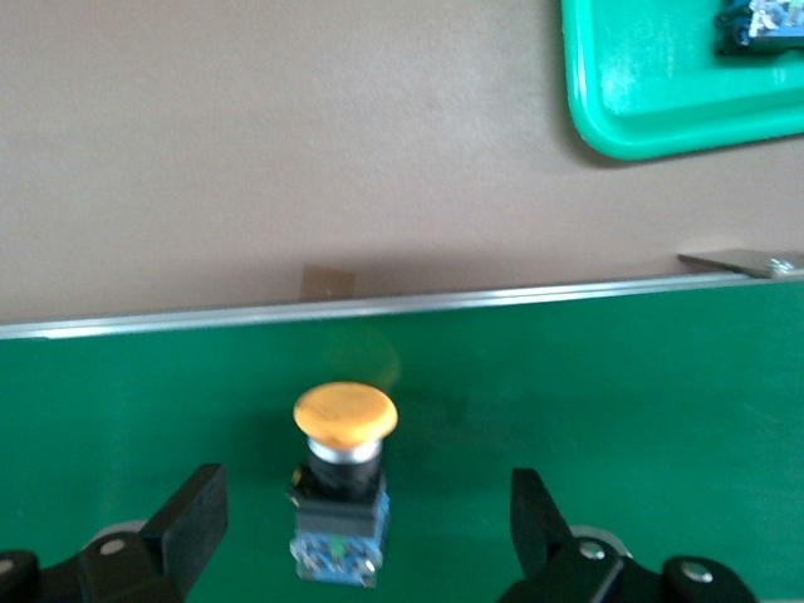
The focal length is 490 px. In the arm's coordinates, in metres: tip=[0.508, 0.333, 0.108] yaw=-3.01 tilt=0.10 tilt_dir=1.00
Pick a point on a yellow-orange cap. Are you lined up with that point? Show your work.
Yellow-orange cap: at (344, 415)
Spot straight below the gripper: (377, 458)
Error right in the picture ≈ -0.012 m
Error up in the picture ≈ 0.017 m
Picture right, in the arm's axes = (cos(yaw), sin(yaw)) = (cos(-3.01), sin(-3.01)) = (-0.991, -0.131)
Picture up, in the arm's axes = (-sin(yaw), cos(yaw)) = (0.131, -0.991)
Move = error right × picture right + error up × picture up = -0.012 × (-0.991, -0.131) + 0.017 × (0.131, -0.991) = (0.014, -0.015) m
New position = tip + move = (0.508, 0.333) + (0.014, -0.015) = (0.522, 0.318) m
Distance to move = √(0.014² + (-0.015)²) = 0.021 m
Lined up (within 0.02 m)? 0.021 ≥ 0.02, so no
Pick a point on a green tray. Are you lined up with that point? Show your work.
Green tray: at (651, 91)
Spot straight below the gripper: (377, 458)
Error right in the picture ≈ 0.127 m
Error up in the picture ≈ 0.147 m
Picture right, in the arm's axes = (cos(yaw), sin(yaw)) = (cos(-3.01), sin(-3.01)) = (-0.991, -0.131)
Picture up, in the arm's axes = (-sin(yaw), cos(yaw)) = (0.131, -0.991)
Move = error right × picture right + error up × picture up = 0.127 × (-0.991, -0.131) + 0.147 × (0.131, -0.991) = (-0.107, -0.162) m
New position = tip + move = (0.508, 0.333) + (-0.107, -0.162) = (0.401, 0.171) m
Distance to move = √((-0.107)² + (-0.162)²) = 0.194 m
Lined up (within 0.02 m)? 0.194 ≥ 0.02, so no
